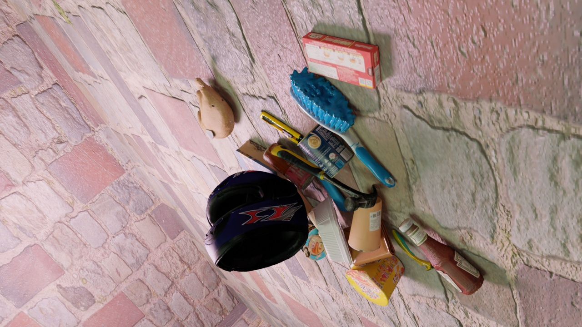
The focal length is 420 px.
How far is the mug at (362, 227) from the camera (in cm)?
99.8
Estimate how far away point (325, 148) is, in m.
0.90
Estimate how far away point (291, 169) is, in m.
1.12
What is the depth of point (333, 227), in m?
1.11
